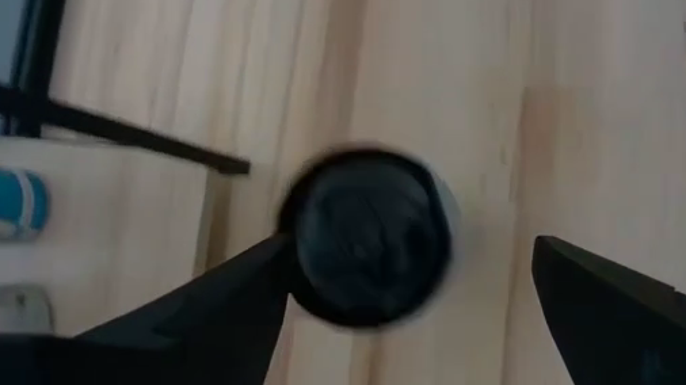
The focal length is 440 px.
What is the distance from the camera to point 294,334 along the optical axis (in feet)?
0.983

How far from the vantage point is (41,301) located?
30.2 cm

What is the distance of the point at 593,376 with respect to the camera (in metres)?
0.081

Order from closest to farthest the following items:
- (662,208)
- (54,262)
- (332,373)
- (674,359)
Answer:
(674,359)
(662,208)
(332,373)
(54,262)

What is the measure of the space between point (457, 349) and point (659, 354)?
213mm

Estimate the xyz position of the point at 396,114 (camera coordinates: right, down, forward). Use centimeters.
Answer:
(3.6, -5.2, 29.1)

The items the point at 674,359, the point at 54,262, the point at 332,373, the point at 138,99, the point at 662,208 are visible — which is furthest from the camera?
the point at 138,99

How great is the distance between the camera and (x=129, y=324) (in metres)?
0.063

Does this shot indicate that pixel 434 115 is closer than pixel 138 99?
Yes

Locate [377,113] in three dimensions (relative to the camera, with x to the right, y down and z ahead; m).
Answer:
(0.024, -0.054, 0.296)

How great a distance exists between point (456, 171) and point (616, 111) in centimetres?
10.1

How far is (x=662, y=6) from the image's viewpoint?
0.243 metres

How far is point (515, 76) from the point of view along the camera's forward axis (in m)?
0.268

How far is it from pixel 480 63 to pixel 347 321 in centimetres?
21.1

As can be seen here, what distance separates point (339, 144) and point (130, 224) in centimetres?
14.4

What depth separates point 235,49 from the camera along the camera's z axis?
0.338m

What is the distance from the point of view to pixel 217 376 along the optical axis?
0.228ft

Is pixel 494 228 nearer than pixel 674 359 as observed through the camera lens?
No

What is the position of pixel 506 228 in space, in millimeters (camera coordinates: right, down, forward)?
(100, 22, 261)

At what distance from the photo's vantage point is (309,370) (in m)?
0.294

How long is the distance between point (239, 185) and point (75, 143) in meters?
0.115

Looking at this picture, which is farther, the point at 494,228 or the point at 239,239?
the point at 239,239

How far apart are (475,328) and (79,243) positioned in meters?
0.263
